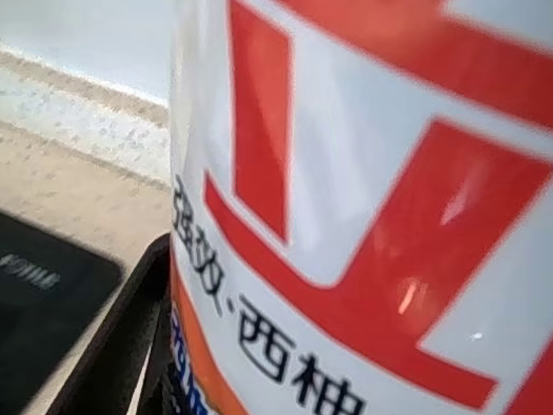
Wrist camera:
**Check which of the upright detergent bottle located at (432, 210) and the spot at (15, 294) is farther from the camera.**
The spot at (15, 294), by depth.

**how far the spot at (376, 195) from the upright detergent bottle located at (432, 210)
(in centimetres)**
That's roughly 0.4 centimetres.

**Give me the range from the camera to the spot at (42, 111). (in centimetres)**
Its depth is about 35.6 centimetres.

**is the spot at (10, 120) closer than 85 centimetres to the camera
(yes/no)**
Yes

